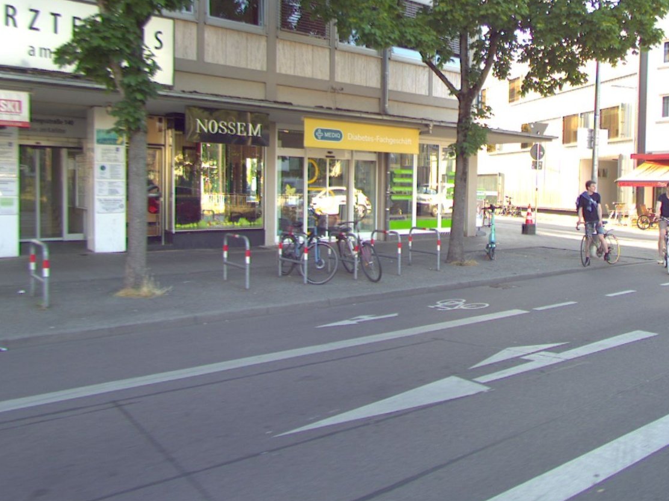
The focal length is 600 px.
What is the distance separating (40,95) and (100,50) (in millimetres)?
4121

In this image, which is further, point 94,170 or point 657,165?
point 657,165

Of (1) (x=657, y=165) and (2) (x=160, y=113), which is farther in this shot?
(1) (x=657, y=165)

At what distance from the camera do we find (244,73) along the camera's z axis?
14.2 m

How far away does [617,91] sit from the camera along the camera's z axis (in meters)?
33.4

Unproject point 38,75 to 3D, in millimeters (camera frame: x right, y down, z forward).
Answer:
(-4850, -2796, 10149)

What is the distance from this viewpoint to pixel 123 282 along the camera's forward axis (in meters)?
9.04

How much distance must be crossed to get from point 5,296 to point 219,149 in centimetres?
1034

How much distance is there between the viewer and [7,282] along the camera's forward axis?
9403 millimetres

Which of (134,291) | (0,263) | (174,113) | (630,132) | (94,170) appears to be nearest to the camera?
(134,291)

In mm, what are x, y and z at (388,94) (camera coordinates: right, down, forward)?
(1551, -4266, 16648)

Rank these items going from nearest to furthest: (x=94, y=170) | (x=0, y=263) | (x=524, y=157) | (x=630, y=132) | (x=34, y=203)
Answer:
(x=0, y=263) < (x=94, y=170) < (x=34, y=203) < (x=630, y=132) < (x=524, y=157)

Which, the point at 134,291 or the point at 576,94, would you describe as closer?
the point at 134,291

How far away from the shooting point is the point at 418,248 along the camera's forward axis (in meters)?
15.0

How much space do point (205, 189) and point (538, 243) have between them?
365 inches

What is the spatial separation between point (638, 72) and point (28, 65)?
3102 centimetres

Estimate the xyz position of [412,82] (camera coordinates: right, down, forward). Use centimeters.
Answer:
(231, -476, 1717)

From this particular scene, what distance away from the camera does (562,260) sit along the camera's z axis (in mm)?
13330

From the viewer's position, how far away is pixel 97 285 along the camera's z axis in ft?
31.0

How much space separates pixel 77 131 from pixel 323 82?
597 centimetres

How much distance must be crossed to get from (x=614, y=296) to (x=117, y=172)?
56.3 ft

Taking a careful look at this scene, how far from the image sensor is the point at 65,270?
10.6 metres

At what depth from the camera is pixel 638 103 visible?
31.0 m
